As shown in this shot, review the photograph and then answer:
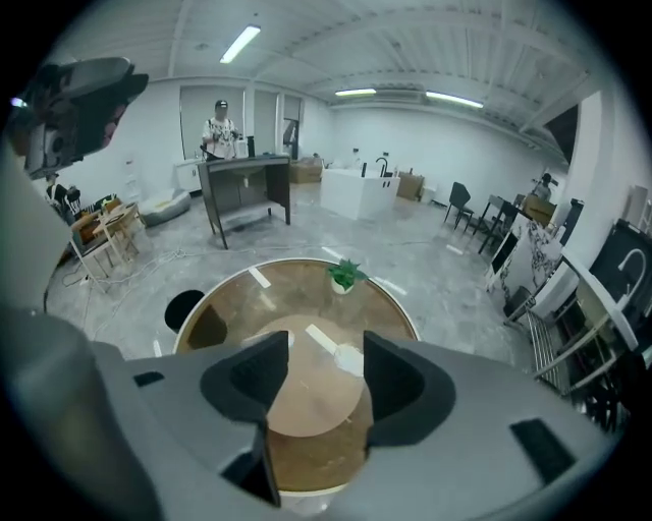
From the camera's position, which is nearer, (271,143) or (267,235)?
(267,235)

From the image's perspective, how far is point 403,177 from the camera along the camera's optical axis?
3371 mm

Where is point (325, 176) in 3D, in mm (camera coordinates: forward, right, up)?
(1985, 7, 1138)

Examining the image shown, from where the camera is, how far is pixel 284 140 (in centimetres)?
385.8

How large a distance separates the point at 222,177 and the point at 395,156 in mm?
4422

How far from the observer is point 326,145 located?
4.562 metres

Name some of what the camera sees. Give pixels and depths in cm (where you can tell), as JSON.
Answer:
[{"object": "small green potted plant", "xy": [344, 275], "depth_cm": 38.2}, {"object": "black trash bin", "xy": [183, 306]}]

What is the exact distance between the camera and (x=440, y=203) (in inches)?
135.37

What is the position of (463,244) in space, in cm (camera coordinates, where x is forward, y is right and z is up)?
(177.0, 199.7, 19.2)

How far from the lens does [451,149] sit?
2.643 meters

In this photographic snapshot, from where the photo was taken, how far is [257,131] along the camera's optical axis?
3.130 metres

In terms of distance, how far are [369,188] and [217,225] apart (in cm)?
174.5

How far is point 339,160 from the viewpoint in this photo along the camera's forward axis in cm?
473.1

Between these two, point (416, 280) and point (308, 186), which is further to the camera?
point (308, 186)

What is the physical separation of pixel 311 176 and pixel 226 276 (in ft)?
11.257

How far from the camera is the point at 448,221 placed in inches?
100.66

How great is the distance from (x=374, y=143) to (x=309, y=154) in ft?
6.722

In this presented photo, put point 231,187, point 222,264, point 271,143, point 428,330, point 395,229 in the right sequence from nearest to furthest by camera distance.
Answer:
point 428,330 → point 222,264 → point 231,187 → point 395,229 → point 271,143
